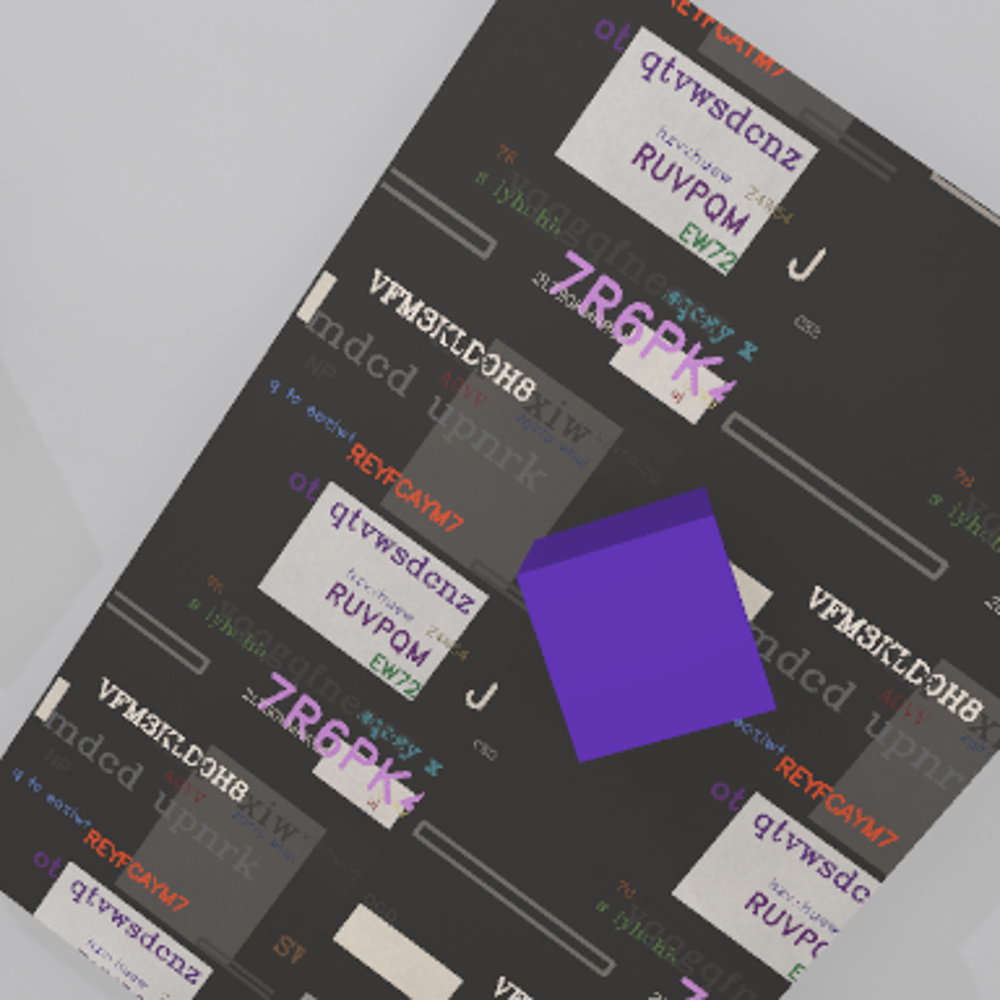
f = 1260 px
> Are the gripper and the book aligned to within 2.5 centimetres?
yes
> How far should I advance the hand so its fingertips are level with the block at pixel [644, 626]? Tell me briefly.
7.4 centimetres in the pointing direction.
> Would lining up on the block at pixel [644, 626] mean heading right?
yes
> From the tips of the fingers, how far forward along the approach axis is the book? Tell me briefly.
Still 11.5 centimetres.
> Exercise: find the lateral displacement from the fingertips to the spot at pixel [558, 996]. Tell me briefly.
Something like 2.0 centimetres to the right.
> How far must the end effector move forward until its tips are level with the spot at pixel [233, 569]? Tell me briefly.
Roughly 11.2 centimetres ahead of the tips.
